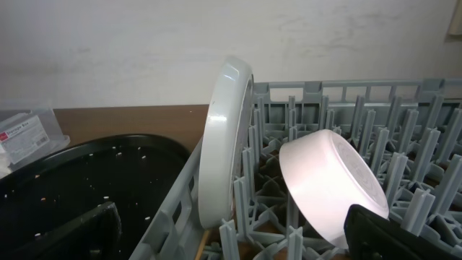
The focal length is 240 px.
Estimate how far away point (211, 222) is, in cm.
21.6
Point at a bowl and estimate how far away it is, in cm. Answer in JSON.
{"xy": [332, 183], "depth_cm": 19.8}
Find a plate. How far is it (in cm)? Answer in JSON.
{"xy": [225, 145], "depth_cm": 19.9}
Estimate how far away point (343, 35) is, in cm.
52.3
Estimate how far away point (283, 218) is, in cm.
27.9
